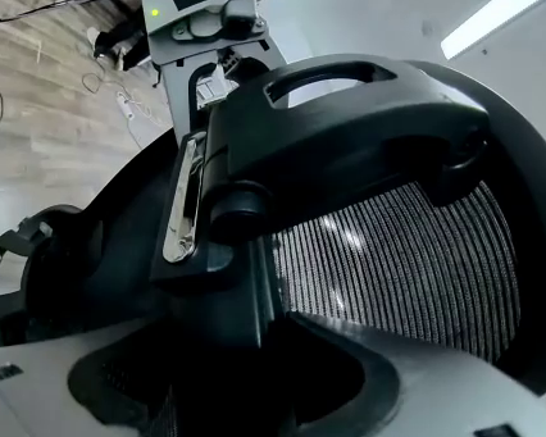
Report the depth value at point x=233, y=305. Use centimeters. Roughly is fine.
That's 8 cm.
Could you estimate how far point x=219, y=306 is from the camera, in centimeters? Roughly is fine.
Looks like 8 cm.
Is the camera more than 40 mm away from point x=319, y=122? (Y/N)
Y
